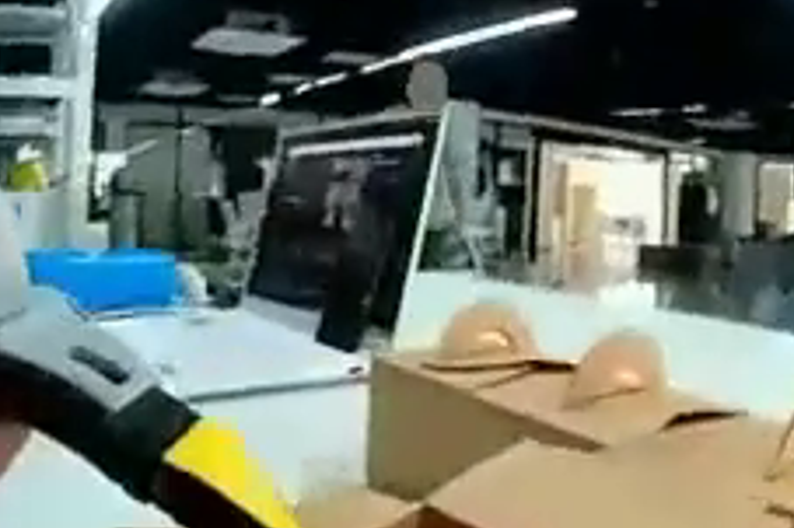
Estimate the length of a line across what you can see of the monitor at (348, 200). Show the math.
Actual size: about 24.0 cm
Opposite edges: (318, 331), (368, 120)
Size in the image = sqrt((368 - 318)^2 + (331 - 120)^2) = 217 px
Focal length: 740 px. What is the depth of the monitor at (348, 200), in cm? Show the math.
Distance = focal length * actual size / size in the image = 740 * 24.0 / 217 = 81.8 cm
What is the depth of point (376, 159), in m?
0.772
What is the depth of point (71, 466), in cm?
43.5
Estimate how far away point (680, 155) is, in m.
4.979
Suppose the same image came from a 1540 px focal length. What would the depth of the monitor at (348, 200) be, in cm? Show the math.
Distance = focal length * actual size / size in the image = 1540 * 24.0 / 217 = 170.3 cm
